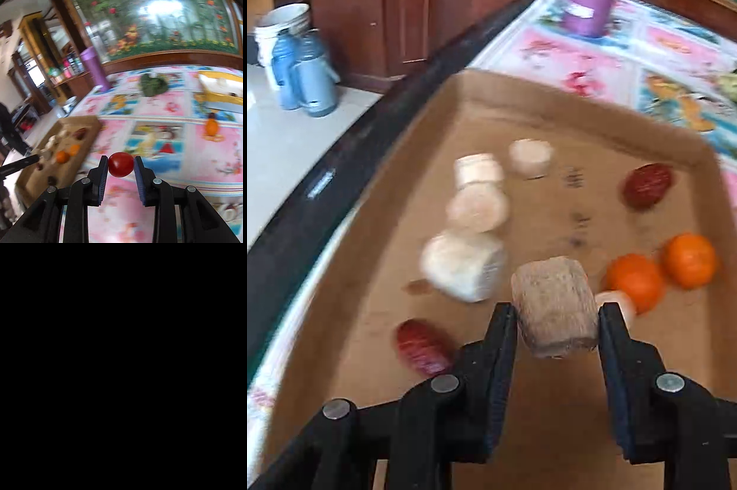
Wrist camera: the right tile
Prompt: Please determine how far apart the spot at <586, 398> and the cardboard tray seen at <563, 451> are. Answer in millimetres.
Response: 29

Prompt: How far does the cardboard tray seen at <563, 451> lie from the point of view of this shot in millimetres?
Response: 145

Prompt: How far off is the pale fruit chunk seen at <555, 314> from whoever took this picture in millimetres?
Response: 120

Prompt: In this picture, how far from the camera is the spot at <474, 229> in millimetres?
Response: 183

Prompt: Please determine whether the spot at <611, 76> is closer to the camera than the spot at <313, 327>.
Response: no

